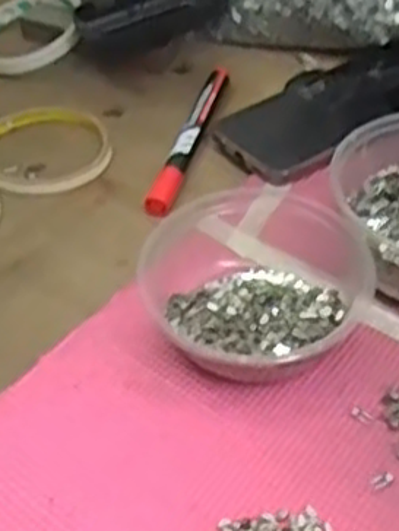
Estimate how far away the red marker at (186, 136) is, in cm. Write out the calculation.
Edge pixels: (225, 68), (151, 215)
Real size across the line of sight: about 10.7 cm
Size in the image = sqrt((225 - 151)^2 + (215 - 68)^2) = 165 px
Focal length: about 940 px
Depth = focal length * real size / size in the image = 940 * 10.7 / 165 = 61.0 cm
